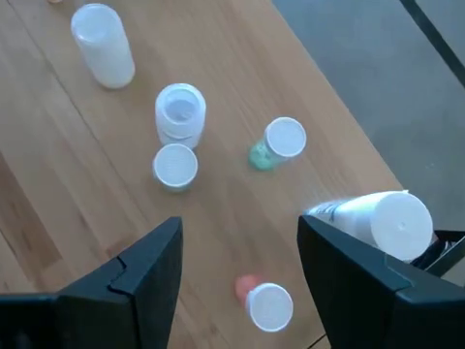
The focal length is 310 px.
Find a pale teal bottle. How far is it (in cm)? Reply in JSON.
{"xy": [281, 145], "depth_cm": 19.8}
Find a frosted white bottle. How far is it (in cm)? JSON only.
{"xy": [98, 30], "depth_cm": 19.6}
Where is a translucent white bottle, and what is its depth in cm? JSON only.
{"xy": [180, 102], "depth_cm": 19.8}
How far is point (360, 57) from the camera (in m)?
1.382
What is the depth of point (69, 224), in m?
0.370
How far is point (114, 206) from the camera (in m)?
0.380
